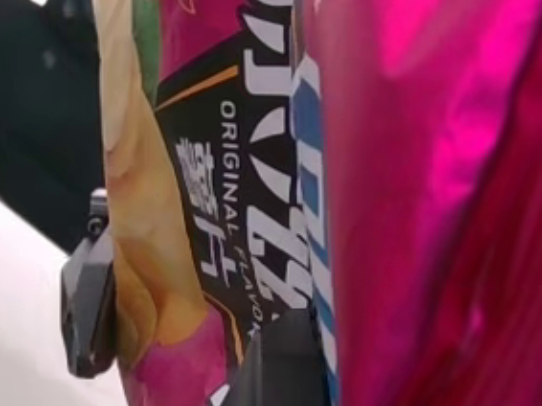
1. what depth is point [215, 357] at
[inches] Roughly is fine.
6
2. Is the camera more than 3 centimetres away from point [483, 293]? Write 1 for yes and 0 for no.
1
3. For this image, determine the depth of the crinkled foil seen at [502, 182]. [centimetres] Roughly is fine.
6
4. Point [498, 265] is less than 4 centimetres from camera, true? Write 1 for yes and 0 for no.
0
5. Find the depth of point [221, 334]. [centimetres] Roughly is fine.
14
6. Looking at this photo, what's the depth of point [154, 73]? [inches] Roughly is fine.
5
